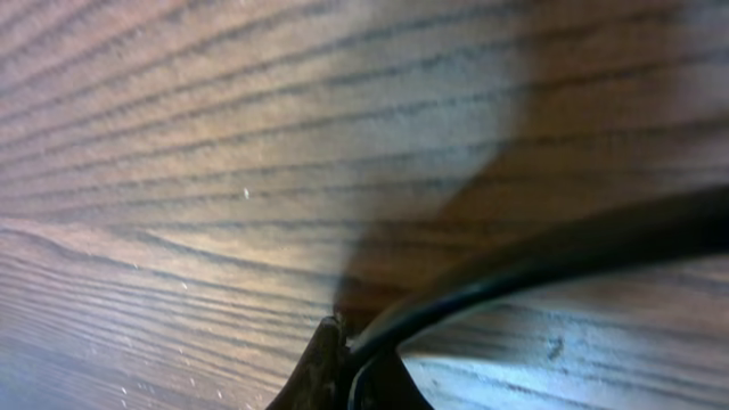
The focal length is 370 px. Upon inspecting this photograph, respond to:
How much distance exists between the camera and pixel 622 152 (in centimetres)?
6.1

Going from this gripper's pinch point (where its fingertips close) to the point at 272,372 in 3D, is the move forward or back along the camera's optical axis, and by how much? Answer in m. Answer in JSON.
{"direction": "forward", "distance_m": 0.024}

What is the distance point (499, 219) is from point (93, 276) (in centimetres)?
14.4

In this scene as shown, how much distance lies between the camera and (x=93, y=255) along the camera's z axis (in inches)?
5.19

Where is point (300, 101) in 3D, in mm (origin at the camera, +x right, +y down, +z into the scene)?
(-13, -22, 79)

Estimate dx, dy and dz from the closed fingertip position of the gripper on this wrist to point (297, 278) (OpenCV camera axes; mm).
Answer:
(-17, -15, 4)

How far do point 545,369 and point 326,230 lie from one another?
0.058 meters

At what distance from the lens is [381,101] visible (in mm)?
73

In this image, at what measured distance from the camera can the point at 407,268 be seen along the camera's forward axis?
8.5cm

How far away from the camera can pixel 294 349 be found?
0.110 m

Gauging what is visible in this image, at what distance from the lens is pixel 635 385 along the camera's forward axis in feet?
0.249

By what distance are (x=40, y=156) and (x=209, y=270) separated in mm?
71

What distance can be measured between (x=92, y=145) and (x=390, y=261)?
0.095m

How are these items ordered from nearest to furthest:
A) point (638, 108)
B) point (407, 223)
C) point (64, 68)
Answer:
point (638, 108) < point (407, 223) < point (64, 68)

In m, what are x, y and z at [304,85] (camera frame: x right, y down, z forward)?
(-0.012, -0.025, 0.078)

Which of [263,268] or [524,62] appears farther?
[263,268]

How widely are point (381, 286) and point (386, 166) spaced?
30 mm

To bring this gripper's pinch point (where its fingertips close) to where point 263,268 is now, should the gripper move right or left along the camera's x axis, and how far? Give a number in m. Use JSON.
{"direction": "left", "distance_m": 0.027}

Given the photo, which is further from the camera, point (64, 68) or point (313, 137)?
point (64, 68)

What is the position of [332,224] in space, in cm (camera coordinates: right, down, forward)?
(-0.7, 0.5, 8.8)

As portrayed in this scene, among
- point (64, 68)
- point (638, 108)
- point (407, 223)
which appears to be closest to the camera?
point (638, 108)

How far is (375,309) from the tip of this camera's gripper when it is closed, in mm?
9

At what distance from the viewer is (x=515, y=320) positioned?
0.080 metres

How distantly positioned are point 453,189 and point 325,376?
1.68 inches

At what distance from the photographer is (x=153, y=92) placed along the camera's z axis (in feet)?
0.307

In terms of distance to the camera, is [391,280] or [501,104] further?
[391,280]

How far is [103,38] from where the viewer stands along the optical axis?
93mm
